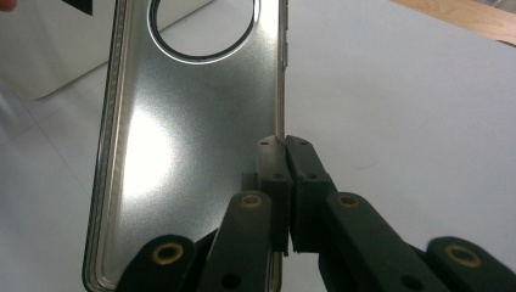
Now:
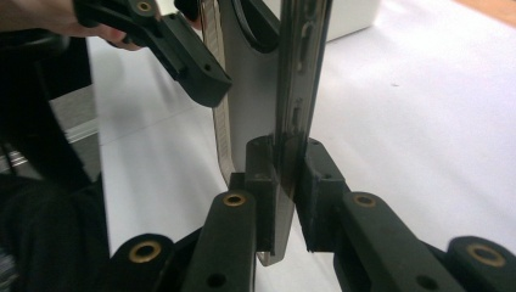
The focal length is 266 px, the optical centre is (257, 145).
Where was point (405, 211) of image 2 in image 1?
hidden
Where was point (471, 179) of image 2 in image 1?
[315, 119]
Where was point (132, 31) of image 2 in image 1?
moved
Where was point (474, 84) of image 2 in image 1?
[310, 35]
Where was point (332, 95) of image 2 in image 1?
hidden
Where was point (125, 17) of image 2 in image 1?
moved
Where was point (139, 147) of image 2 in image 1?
out of view
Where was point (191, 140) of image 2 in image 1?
[40, 158]
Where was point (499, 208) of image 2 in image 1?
[337, 138]
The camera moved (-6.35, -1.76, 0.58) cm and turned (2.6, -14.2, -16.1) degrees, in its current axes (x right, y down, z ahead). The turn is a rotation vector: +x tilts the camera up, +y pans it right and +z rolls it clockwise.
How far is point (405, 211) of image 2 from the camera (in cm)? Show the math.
Match in image 1: hidden, so can't triangulate
Depth by eye ≈ 20.9 cm
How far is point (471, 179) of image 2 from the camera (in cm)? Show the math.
Match in image 1: (315, 119)
Lens distortion: small
Corrected for the turn = (315, 119) rotated by (-2.6, 14.2, 16.1) degrees = (392, 158)
Parallax in x = 392 - 471 = -79 px
Pixels from centre = 392 - 257 = 135 px
Depth = (focal length × move right - pixels from centre × move ahead) / parallax = (266 × (-6.35) - 135 × 0.58) / (-79) = (-1689.1 - 78.3) / (-79) = -1767.4 / (-79) = 22.4 cm
